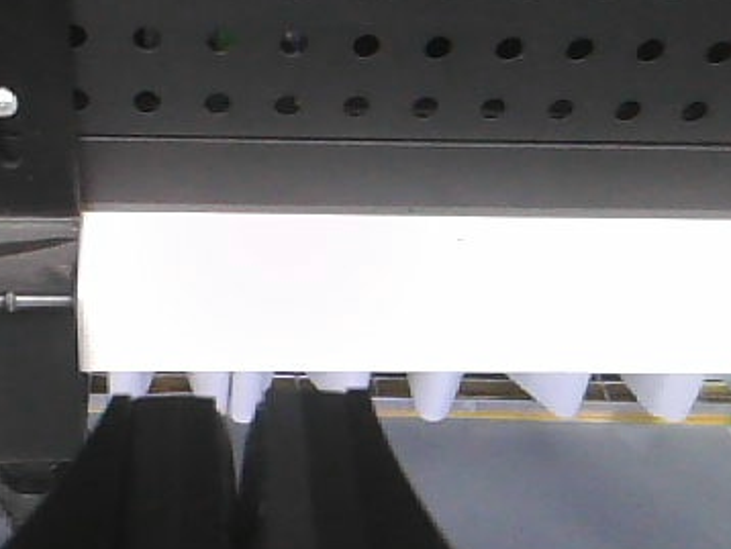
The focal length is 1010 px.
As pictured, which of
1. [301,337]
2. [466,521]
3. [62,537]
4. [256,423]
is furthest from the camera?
[466,521]

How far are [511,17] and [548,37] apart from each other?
0.011 m

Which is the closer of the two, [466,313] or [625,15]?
[625,15]

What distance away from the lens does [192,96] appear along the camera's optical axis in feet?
0.747

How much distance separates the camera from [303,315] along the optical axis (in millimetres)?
246

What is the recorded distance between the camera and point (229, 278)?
0.797 feet

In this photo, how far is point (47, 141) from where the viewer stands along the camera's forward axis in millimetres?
226

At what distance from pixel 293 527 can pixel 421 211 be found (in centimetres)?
18.0

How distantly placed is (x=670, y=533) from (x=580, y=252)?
1107mm

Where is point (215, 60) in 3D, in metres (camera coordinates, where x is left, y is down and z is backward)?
(0.034, -0.048, -0.222)

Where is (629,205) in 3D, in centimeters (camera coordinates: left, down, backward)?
(-6.8, -1.8, -27.1)

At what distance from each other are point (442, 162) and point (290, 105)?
0.042m

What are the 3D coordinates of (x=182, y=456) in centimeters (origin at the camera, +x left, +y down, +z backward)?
(1.7, 1.7, -9.6)

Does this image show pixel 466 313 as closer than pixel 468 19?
No

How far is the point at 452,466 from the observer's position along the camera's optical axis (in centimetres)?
130.8

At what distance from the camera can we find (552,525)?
4.147 ft

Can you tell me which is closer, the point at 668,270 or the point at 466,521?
the point at 668,270

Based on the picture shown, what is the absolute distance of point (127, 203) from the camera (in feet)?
0.806

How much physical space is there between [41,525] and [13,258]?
154 millimetres

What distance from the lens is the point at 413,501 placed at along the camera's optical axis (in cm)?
9.6

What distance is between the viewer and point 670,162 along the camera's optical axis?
263 millimetres

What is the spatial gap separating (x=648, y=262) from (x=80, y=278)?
0.468 ft

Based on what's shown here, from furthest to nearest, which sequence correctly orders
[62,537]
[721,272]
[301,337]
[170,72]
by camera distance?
[721,272]
[301,337]
[170,72]
[62,537]
